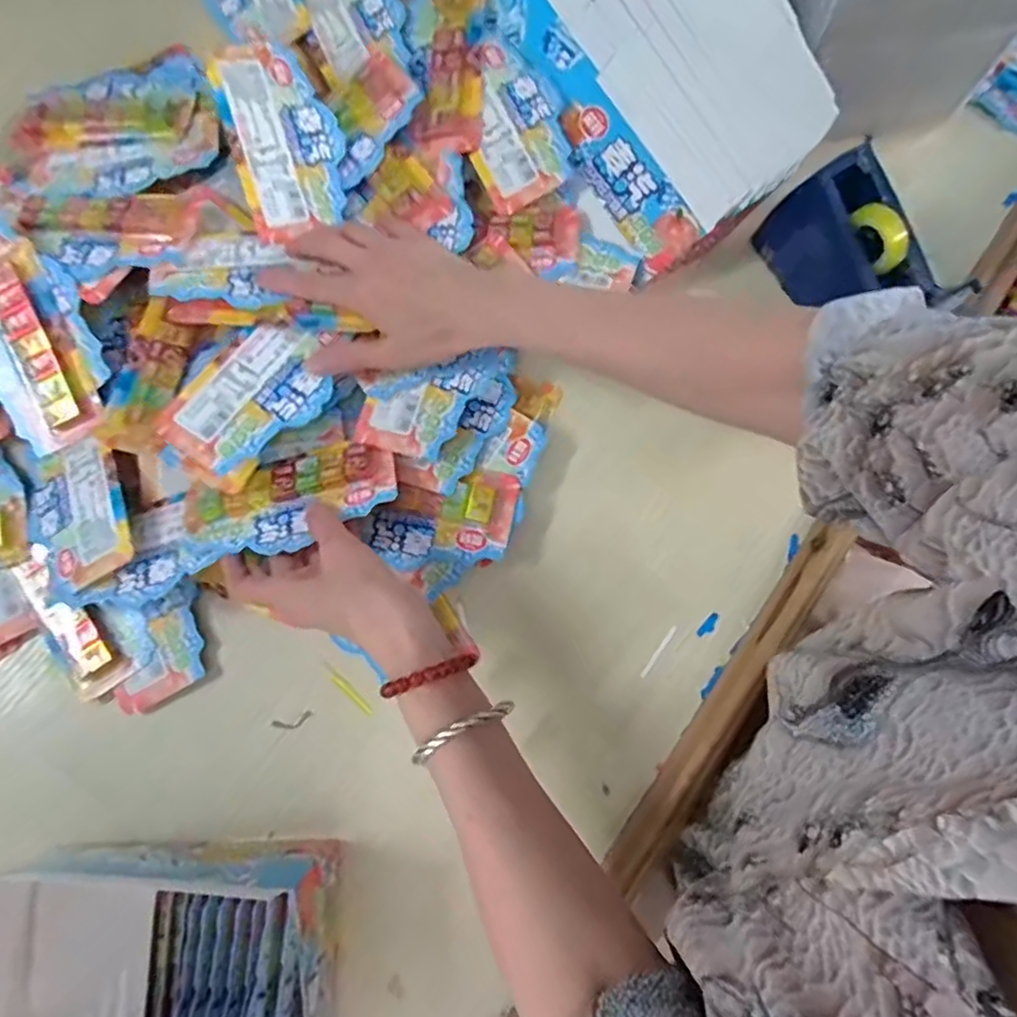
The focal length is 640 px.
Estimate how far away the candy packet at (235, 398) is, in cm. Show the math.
Edges: (188, 461), (321, 334)
Actual size ≈ 12.3 cm
Apparent size = √((321 - 188)² + (461 - 334)²) = 184 px
Depth = focal length · actual size / apparent size = 640 · 12.3 / 184 = 42.8 cm
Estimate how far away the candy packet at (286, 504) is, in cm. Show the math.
Edges: (180, 546), (396, 484)
Actual size ≈ 14.9 cm
Apparent size = √((396 - 180)² + (546 - 484)²) = 225 px
Depth = focal length · actual size / apparent size = 640 · 14.9 / 225 = 42.4 cm
